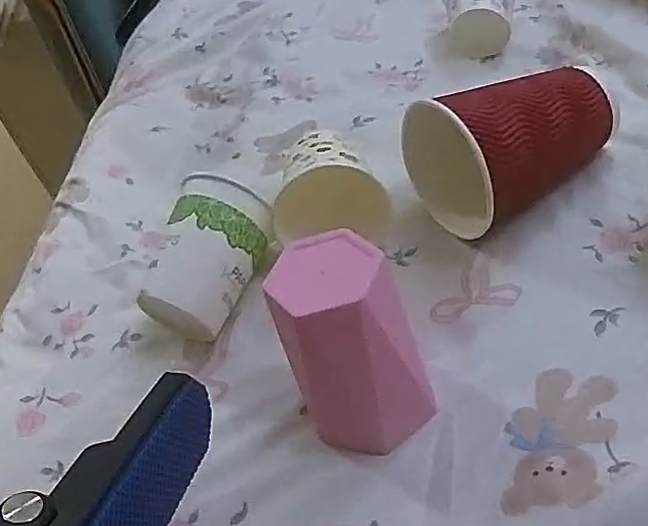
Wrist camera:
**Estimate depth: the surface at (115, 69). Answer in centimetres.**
69.7 centimetres.

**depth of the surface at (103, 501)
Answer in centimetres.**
8.4 centimetres.

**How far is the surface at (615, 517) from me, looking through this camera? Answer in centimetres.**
22.4 centimetres.

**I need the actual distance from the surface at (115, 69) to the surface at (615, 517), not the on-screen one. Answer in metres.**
0.692 metres.

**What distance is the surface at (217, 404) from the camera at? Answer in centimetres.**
33.6 centimetres.

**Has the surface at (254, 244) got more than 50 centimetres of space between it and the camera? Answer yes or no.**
No.

